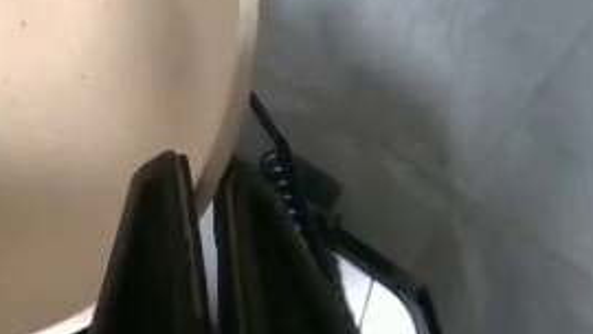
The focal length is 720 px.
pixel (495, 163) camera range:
68.2 centimetres
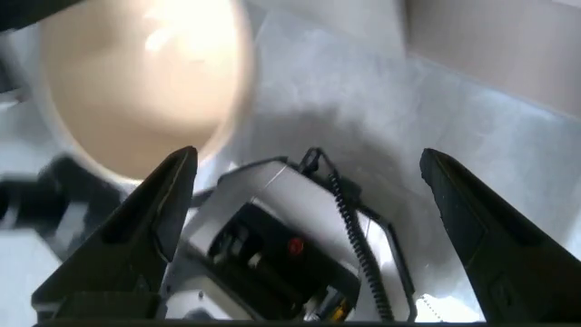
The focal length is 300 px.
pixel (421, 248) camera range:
69.0 centimetres
